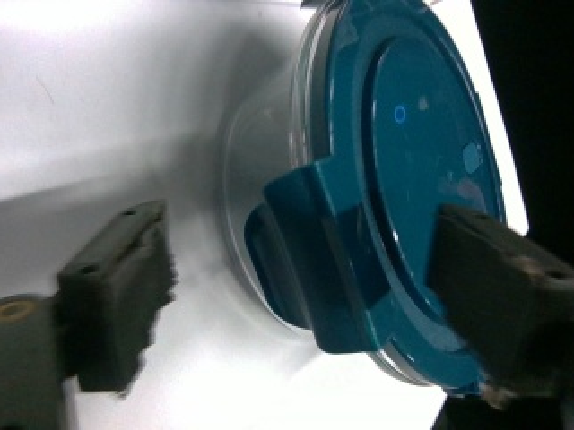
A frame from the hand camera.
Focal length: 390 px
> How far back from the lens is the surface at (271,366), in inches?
6.5 inches.
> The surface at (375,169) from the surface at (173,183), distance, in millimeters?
I get 74 millimeters.
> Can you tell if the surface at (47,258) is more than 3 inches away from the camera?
Yes.
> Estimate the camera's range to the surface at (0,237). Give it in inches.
Depth: 3.9 inches.
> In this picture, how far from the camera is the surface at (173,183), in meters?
It's 0.142 meters away.
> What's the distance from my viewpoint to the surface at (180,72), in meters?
0.152 meters or so.
